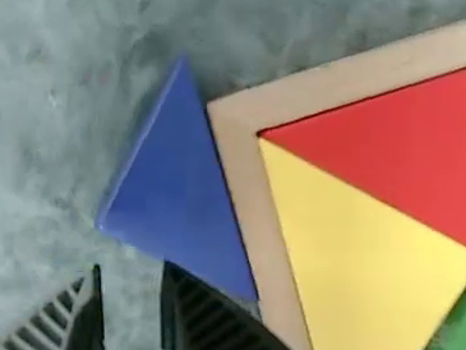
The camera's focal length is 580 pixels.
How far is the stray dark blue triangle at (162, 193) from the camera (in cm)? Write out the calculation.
Physical span ≈ 3.2 cm
Endpoints: (99, 211), (224, 176)
Apparent span = √((224 - 99)² + (211 - 176)²) = 130 px
Distance from the camera = focal length · physical span / apparent span = 580 · 3.2 / 130 = 14.3 cm
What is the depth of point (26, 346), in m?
0.100
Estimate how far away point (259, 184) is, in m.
0.143
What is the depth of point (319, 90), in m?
0.136
